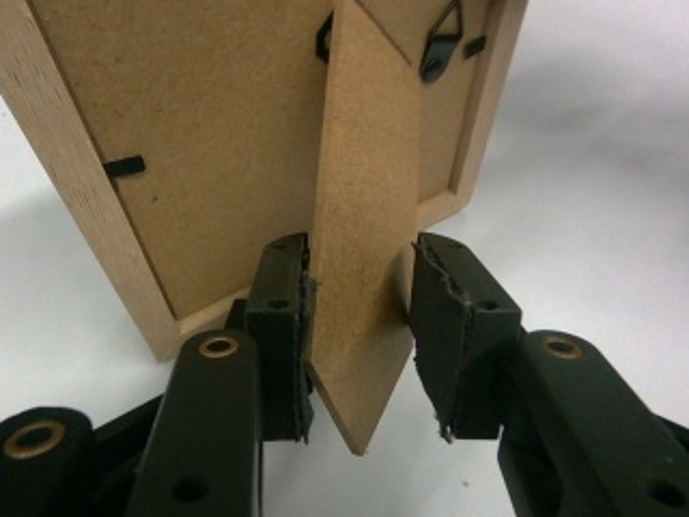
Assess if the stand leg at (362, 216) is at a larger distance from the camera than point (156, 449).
yes
